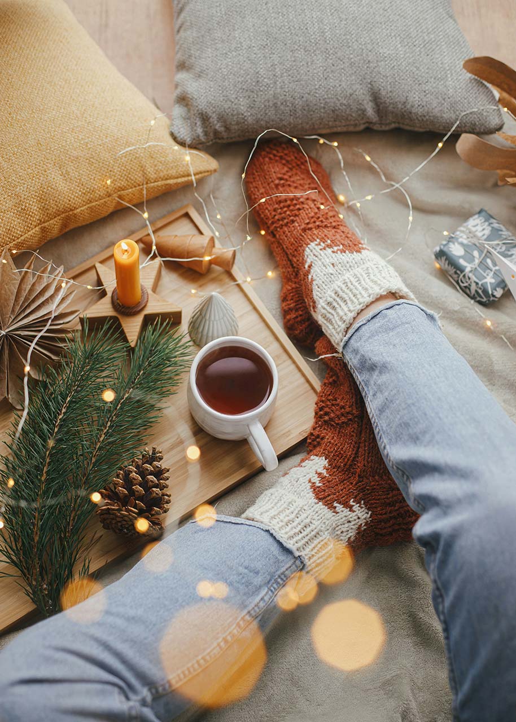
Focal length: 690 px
Find the depth of the wooden cone ornament at (192,251). Use a full sentence.
Answer: The wooden cone ornament at (192,251) appears at a camera distance of 74 cm.
What's the distance between the white ceramic mug at (237,421) and the pine cone at (136,497)? Use a full sentence.
Answer: A string stretched from the white ceramic mug at (237,421) to the pine cone at (136,497) would measure 12 cm.
In the actual world, the wooden cone ornament at (192,251) is how far from the surface at (305,5)? Use a full sentence.
Answer: The distance from the wooden cone ornament at (192,251) to the surface at (305,5) is 31 cm.
How far off is the surface at (80,172) from whoever took this picture? Use a full sentence.
Answer: The camera is separated from the surface at (80,172) by 72 cm.
